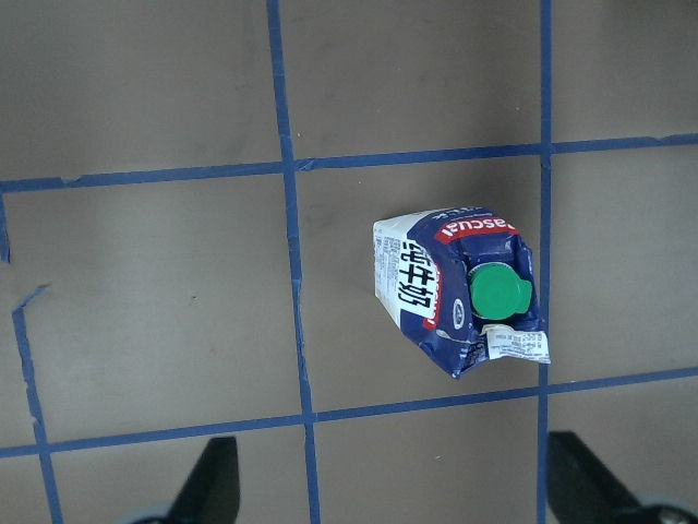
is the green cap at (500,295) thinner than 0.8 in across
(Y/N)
N

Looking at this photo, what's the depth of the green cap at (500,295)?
0.284 m

